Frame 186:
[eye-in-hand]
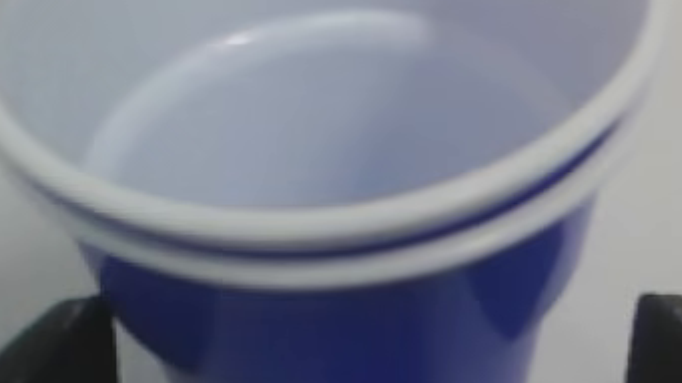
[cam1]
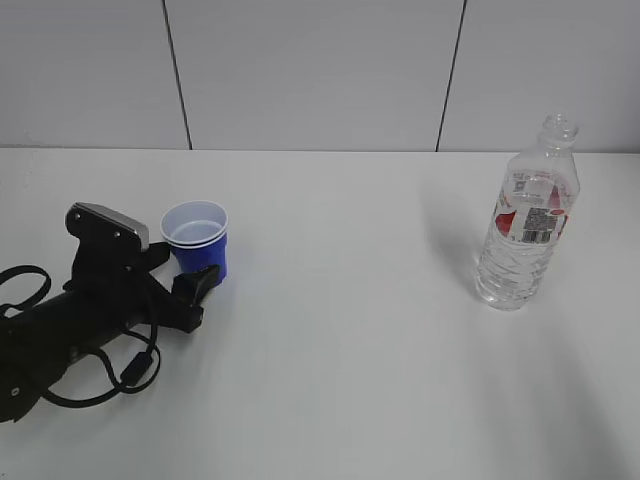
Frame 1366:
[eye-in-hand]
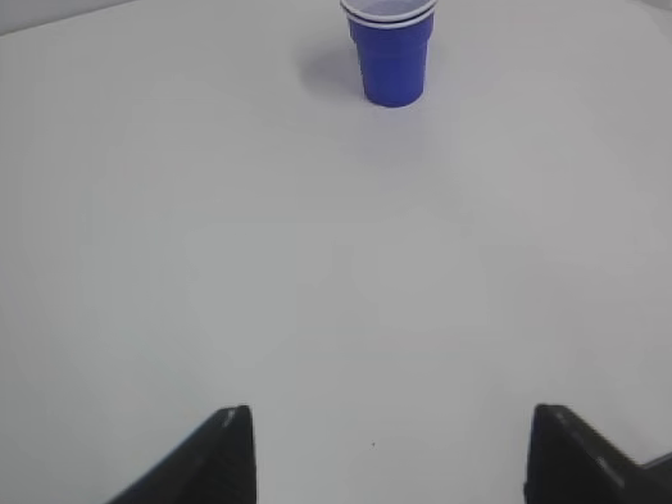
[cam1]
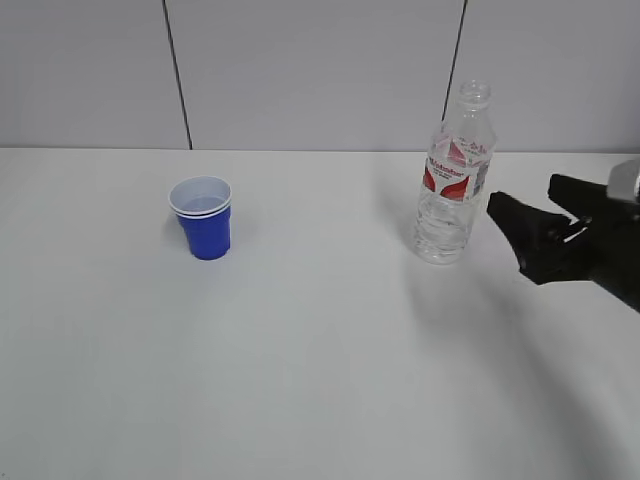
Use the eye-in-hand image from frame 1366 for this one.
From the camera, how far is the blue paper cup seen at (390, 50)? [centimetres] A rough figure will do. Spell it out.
Forty-six centimetres
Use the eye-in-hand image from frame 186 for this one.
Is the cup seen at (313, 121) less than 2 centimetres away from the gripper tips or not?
No
